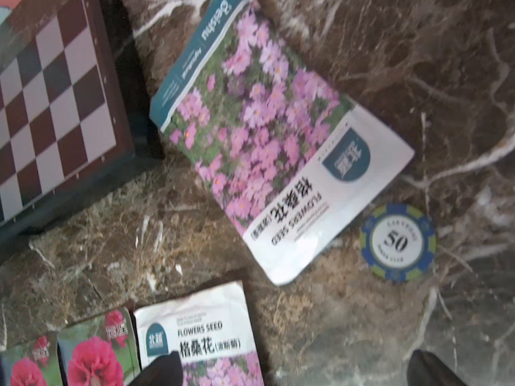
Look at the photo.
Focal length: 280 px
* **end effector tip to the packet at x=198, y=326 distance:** 4.9 in.
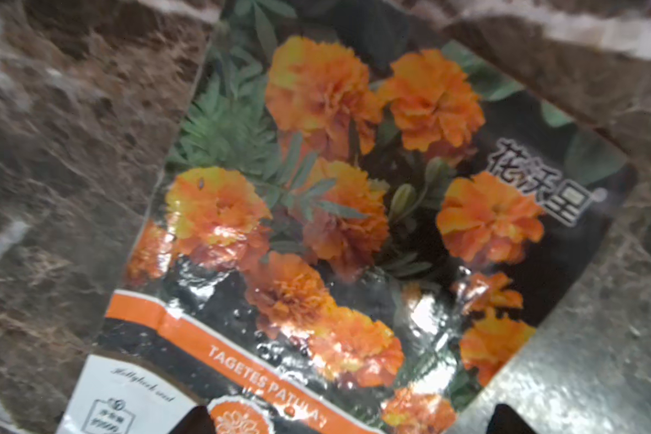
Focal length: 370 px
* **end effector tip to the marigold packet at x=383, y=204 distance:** 2.1 in.
